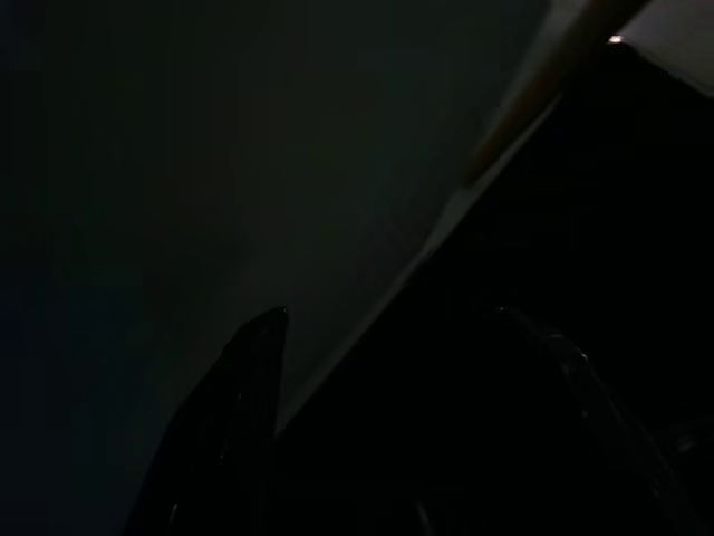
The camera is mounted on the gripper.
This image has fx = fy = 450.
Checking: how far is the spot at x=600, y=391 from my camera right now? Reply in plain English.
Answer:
The picture puts the spot at x=600, y=391 at a depth of 7.1cm.
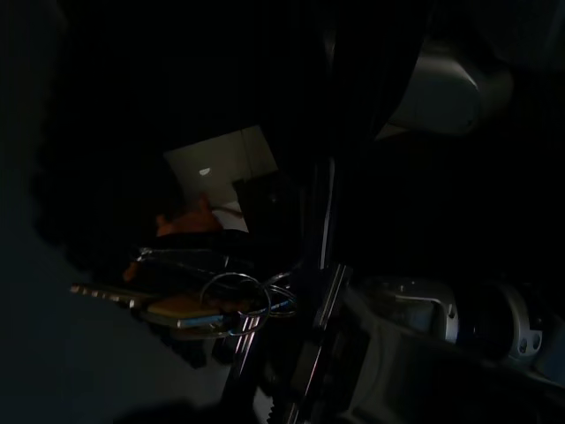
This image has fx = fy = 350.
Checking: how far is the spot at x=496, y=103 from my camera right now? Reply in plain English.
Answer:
The picture puts the spot at x=496, y=103 at a depth of 32.4cm.
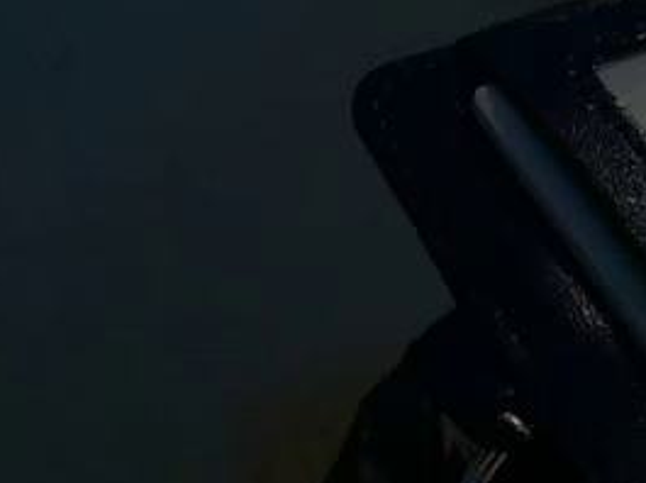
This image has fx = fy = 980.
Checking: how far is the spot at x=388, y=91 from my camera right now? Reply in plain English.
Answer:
The picture puts the spot at x=388, y=91 at a depth of 9.7cm.
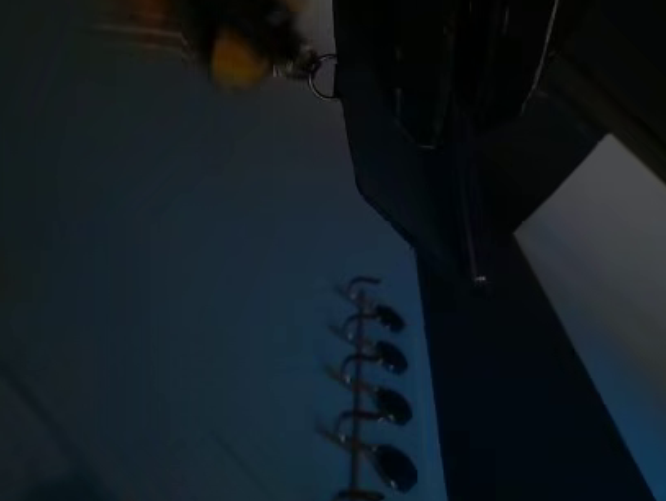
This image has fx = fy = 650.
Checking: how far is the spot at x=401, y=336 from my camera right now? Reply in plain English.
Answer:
The picture puts the spot at x=401, y=336 at a depth of 38.8cm.
